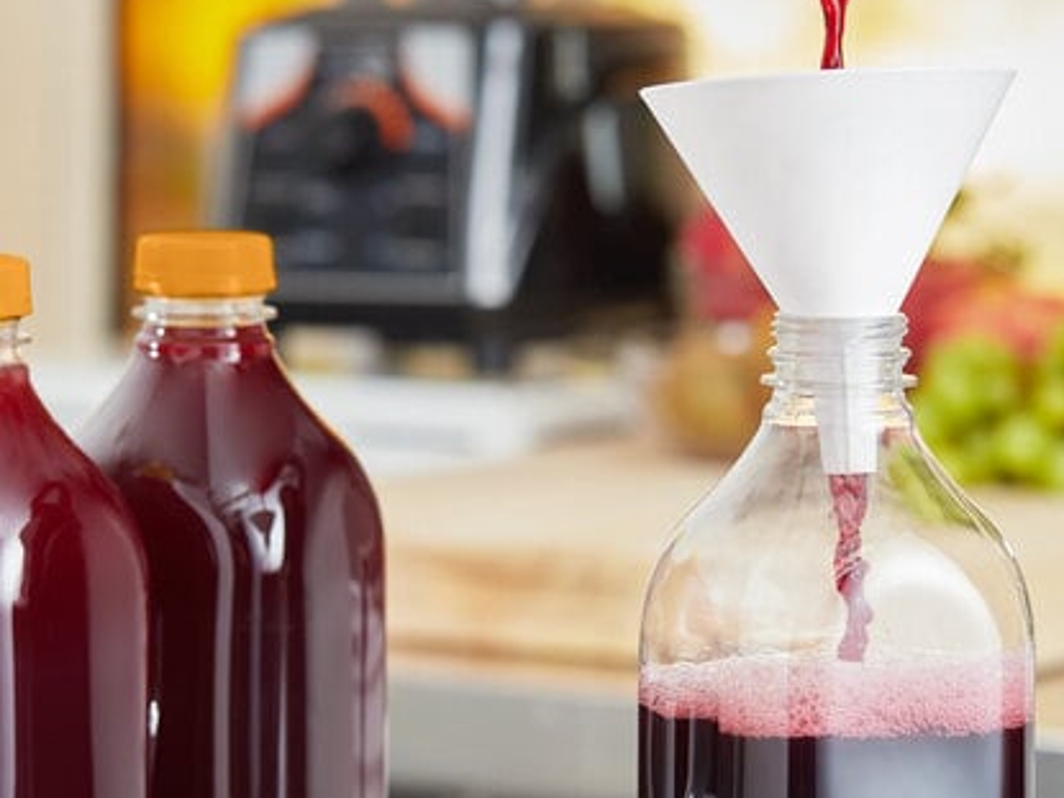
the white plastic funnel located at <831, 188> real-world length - 10 centimetres
